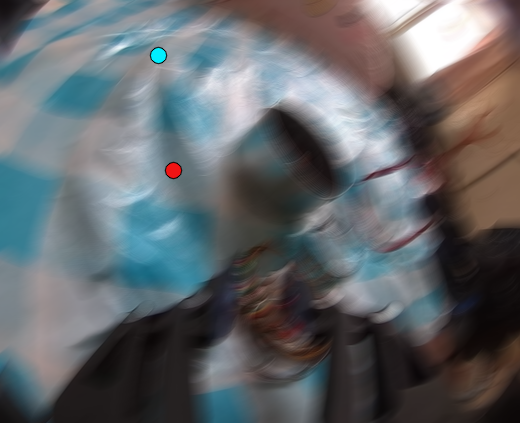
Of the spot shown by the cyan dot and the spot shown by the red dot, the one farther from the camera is the spot shown by the cyan dot.
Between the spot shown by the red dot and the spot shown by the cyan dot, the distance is 0.147 metres.
